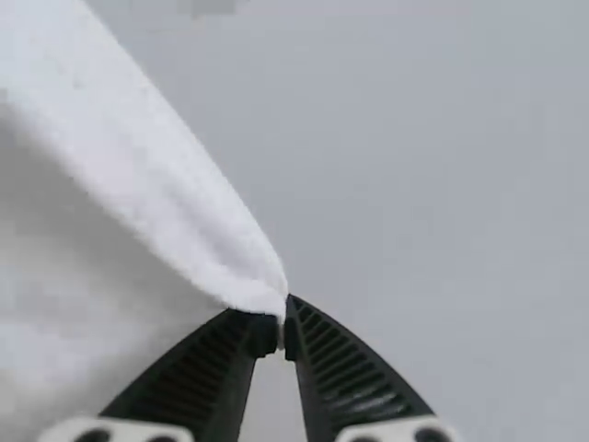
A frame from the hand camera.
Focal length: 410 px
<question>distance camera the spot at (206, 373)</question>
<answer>Approximately 9 cm.</answer>
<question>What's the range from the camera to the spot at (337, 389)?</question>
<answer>It's roughly 9 cm from the lens.</answer>
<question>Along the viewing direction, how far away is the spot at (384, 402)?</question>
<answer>8 cm from the camera.</answer>
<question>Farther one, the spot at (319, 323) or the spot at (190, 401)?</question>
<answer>The spot at (319, 323) sits farther back.</answer>
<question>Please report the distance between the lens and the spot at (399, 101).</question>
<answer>Close to 23 cm.</answer>
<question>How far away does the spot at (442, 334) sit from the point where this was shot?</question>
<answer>Depth: 25 cm.</answer>
